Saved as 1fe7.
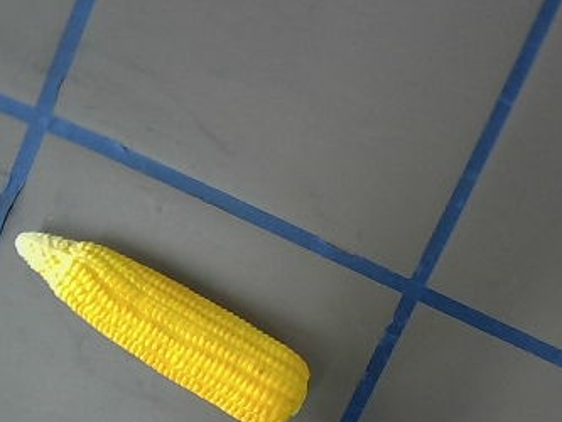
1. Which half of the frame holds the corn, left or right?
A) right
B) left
B
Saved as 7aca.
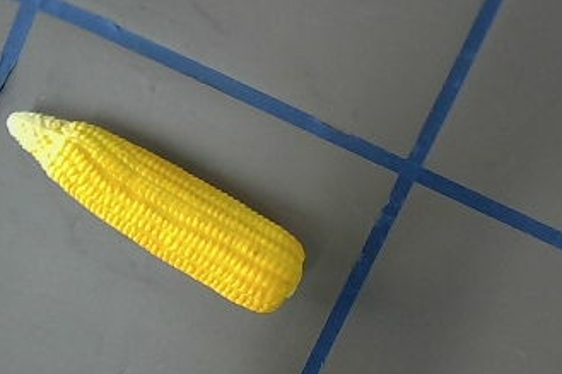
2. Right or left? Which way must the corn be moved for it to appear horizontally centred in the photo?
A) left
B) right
B
